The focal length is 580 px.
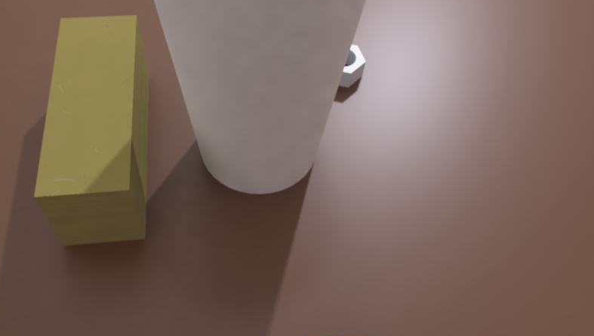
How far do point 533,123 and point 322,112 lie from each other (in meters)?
0.12

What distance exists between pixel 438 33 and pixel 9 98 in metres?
0.22

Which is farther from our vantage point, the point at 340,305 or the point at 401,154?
the point at 401,154

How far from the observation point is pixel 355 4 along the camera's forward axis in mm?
168

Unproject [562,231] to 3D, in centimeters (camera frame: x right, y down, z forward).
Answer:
(11.2, 2.7, 24.3)

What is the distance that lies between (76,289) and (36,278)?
1.6cm

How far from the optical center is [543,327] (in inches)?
8.60

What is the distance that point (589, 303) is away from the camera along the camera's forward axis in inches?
8.87

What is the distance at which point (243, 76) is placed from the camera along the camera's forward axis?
0.18m

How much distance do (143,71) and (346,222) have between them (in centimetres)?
11.3

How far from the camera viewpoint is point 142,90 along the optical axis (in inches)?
9.91

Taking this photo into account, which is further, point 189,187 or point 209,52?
point 189,187

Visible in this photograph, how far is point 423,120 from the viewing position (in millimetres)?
274

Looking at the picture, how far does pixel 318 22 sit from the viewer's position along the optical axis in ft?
0.53

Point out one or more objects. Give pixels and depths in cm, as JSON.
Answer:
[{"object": "cup", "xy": [259, 76], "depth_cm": 17.6}, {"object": "block", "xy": [96, 133], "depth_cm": 21.3}]

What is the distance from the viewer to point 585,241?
0.790 ft

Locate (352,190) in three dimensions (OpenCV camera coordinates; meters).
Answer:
(0.024, 0.010, 0.249)

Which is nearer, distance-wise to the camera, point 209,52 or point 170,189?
point 209,52
